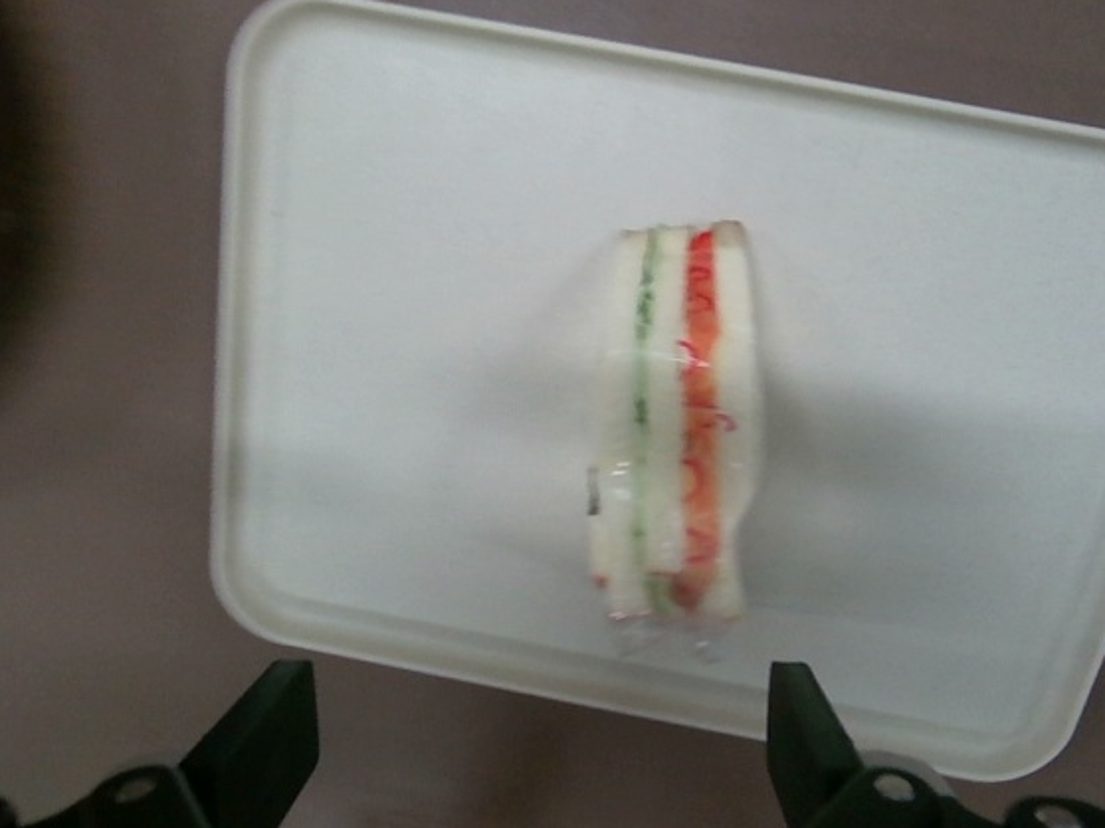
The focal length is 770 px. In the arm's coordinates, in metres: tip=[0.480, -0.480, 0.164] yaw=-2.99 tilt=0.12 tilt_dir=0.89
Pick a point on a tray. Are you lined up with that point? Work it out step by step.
Tray: at (383, 238)
Spot straight below the gripper: (593, 507)
Offset right in the picture ≈ -0.089 m
Offset up in the picture ≈ 0.089 m
Picture right, in the arm's axes = (cos(yaw), sin(yaw)) = (cos(-2.99), sin(-2.99)) = (-0.989, -0.151)
Picture up, in the arm's axes = (-sin(yaw), cos(yaw)) = (0.151, -0.989)
Move = offset right × picture right + offset up × picture up = -0.089 × (-0.989, -0.151) + 0.089 × (0.151, -0.989) = (0.101, -0.075) m
Goal = tip + move = (0.480, -0.480) + (0.101, -0.075) = (0.581, -0.555) m
Distance to move = √(0.101² + (-0.075)²) = 0.126 m
Lined up (within 0.02 m)? 0.126 ≥ 0.02, so no
